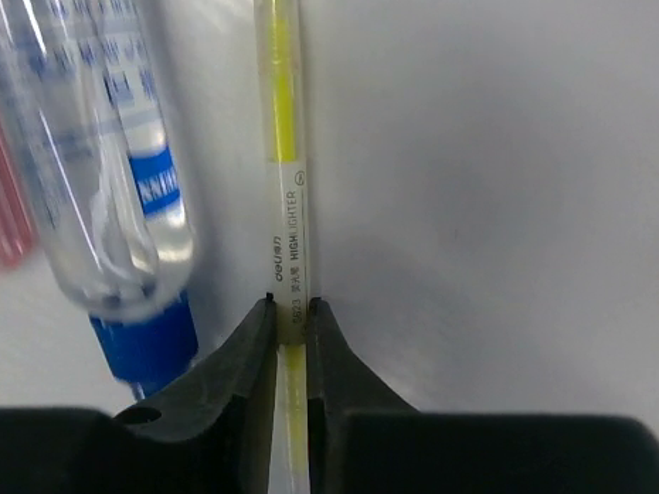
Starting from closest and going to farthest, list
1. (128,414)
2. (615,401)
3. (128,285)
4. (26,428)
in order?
(26,428)
(128,414)
(128,285)
(615,401)

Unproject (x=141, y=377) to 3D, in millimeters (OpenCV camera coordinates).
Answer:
(-44, 31, 129)

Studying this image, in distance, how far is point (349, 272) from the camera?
0.148 meters

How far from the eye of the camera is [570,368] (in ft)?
0.529

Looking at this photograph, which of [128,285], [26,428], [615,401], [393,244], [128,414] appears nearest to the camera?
[26,428]

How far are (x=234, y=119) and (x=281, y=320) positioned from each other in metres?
0.051

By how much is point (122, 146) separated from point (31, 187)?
0.074ft

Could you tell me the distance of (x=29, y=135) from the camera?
0.362 ft

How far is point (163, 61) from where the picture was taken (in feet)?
0.412

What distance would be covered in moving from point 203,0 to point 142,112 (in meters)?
0.032

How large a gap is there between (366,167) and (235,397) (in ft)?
0.239

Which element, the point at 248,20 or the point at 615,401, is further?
the point at 615,401

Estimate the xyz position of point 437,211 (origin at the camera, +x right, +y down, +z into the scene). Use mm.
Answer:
(27, -9, 142)

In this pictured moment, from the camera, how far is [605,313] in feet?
0.509

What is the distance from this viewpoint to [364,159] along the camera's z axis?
137mm

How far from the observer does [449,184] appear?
0.460ft

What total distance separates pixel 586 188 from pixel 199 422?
115mm

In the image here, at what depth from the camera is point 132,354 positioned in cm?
12.6

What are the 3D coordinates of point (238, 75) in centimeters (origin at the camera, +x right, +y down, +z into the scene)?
(-2.1, -4.0, 12.8)

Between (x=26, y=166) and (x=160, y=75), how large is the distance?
3.6 centimetres

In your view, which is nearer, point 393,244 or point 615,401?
point 393,244

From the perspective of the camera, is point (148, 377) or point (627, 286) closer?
point (148, 377)

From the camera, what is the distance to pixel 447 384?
6.36 inches
